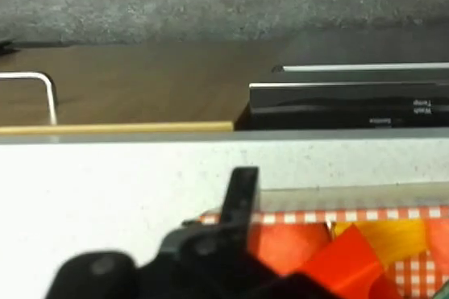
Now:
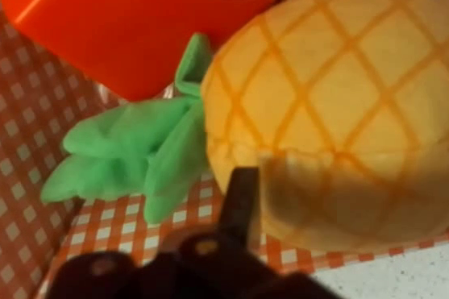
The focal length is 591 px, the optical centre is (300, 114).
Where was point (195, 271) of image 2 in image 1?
on the gripper
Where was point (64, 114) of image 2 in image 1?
out of view
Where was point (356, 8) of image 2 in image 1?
out of view
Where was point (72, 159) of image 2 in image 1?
out of view
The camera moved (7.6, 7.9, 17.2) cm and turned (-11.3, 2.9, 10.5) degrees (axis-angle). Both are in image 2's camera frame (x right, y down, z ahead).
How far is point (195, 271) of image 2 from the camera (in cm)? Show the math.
In image 1: it moves with the camera, so can't triangulate
Depth by eye ~ 10.9 cm
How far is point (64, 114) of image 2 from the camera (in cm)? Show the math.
In image 1: out of view, so can't triangulate
Depth by eye ~ 23.9 cm
